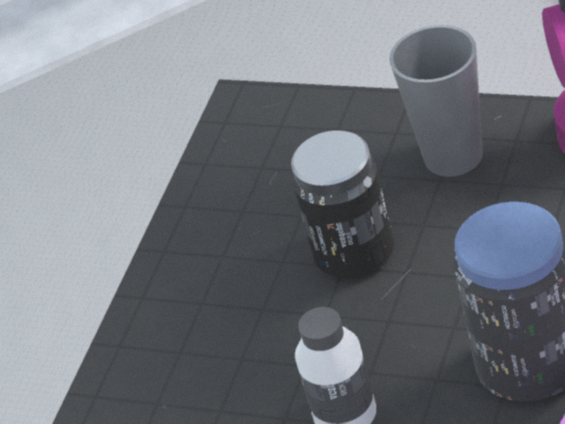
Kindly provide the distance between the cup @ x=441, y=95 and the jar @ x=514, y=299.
about 0.25 m
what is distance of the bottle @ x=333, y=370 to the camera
about 1.43 m
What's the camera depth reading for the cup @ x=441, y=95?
about 1.58 m
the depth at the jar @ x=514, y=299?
about 1.38 m
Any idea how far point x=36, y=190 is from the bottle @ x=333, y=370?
about 1.40 m
